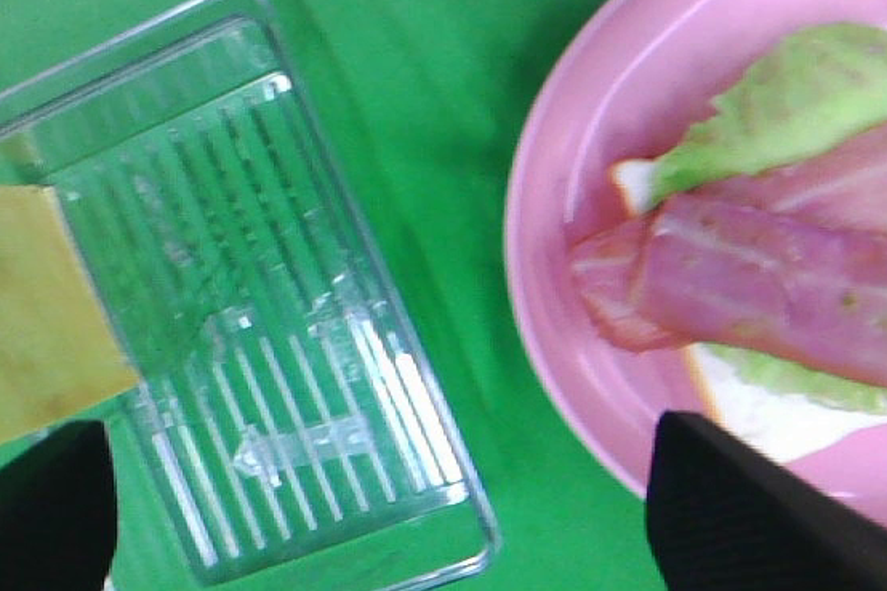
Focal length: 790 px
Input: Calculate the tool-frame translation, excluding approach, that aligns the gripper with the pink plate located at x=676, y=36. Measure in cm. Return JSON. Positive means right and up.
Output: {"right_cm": 10.0, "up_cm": 5.0}
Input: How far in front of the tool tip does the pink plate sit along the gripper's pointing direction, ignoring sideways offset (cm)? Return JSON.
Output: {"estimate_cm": 16.7}
